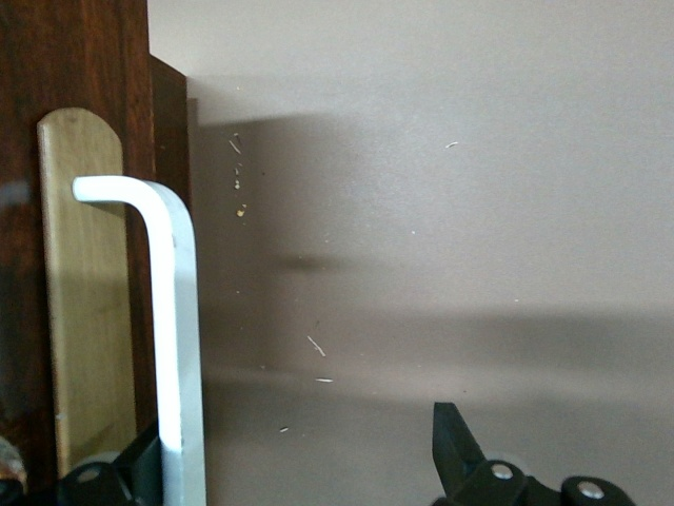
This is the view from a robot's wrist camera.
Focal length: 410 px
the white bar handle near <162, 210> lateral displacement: 1.7 inches to the left.
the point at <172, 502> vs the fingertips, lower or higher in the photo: Lower.
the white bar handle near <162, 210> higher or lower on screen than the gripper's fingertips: Higher.
